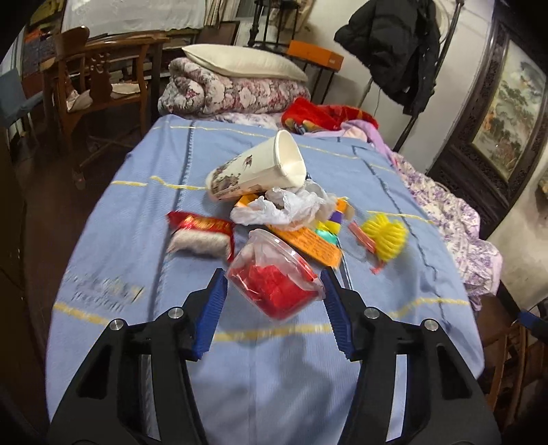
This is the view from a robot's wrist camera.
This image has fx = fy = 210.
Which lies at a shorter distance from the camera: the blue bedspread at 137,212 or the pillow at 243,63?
The blue bedspread, it seems.
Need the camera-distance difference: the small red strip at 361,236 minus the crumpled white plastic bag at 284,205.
It's 3.7 cm farther away.
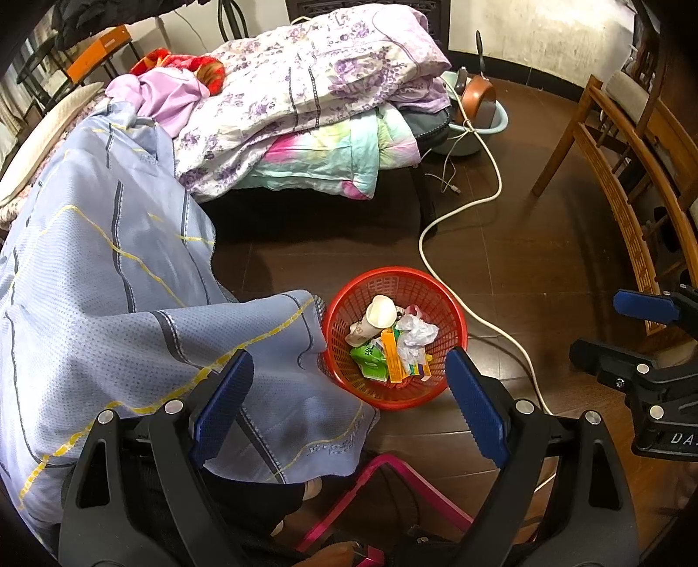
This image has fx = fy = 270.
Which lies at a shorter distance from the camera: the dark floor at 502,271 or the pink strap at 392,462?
The pink strap, it seems.
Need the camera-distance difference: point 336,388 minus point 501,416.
It's 19.8 cm farther away.
